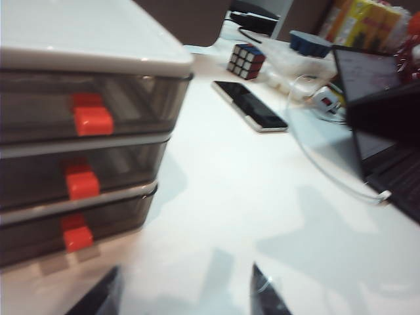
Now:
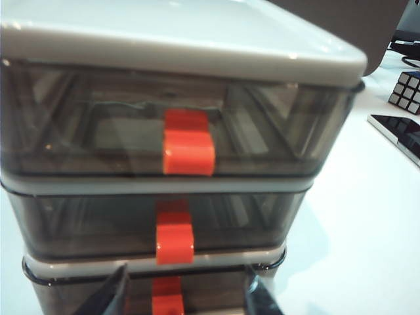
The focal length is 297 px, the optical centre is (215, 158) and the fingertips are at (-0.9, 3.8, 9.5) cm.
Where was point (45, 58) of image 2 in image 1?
out of view
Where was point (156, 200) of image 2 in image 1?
[60, 158]
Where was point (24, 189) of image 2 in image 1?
out of view
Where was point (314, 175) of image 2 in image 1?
[171, 130]
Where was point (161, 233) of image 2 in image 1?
[72, 180]
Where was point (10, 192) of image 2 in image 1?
out of view
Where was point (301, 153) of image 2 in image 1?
[162, 117]
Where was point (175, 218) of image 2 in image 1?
[80, 169]
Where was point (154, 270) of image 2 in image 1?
[66, 209]
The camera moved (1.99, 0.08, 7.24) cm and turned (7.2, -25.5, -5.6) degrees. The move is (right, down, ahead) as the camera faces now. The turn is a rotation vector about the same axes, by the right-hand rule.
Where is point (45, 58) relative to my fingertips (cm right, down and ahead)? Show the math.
Same point in image 1: out of view, so can't triangulate
Estimated depth: about 8.4 cm
Right of the camera = (x - centre x) * depth / focal length = (45 - 215) * 8.4 / 297 = -4.8 cm
Down from the camera = (y - centre y) * depth / focal length = (58 - 158) * 8.4 / 297 = -2.8 cm
From the fingertips = (right, down, depth) - fingertips = (-4.8, -2.8, 8.4) - (-0.9, 3.8, 9.5) = (-3.9, -6.6, -1.1) cm
Between the fingers? no
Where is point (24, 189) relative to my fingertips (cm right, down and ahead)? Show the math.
Same point in image 1: out of view, so can't triangulate
Estimated depth: about 11.0 cm
Right of the camera = (x - centre x) * depth / focal length = (24 - 215) * 11.0 / 297 = -7.1 cm
Down from the camera = (y - centre y) * depth / focal length = (189 - 158) * 11.0 / 297 = 1.1 cm
From the fingertips = (right, down, depth) - fingertips = (-7.1, 1.1, 11.0) - (-0.9, 3.8, 9.5) = (-6.2, -2.7, 1.5) cm
Between the fingers? no
